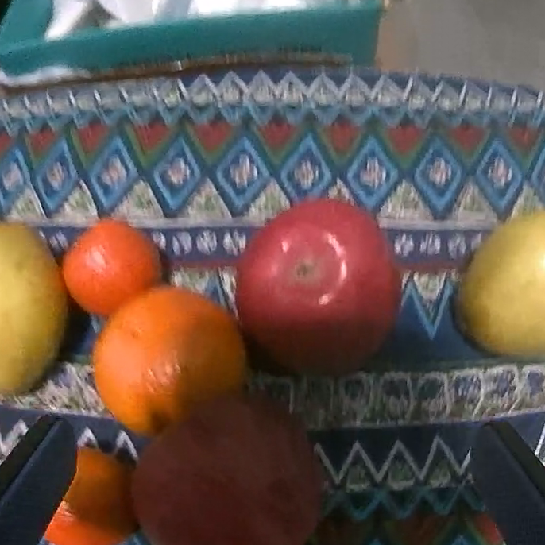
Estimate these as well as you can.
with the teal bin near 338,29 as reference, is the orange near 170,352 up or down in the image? Down
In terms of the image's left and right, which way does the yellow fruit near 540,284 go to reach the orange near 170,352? Left
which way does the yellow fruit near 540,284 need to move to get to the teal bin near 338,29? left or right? Left
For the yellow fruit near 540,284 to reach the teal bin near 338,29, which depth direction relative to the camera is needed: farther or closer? Farther
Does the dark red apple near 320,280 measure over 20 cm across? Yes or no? No
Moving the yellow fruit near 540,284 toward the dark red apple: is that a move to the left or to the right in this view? Left
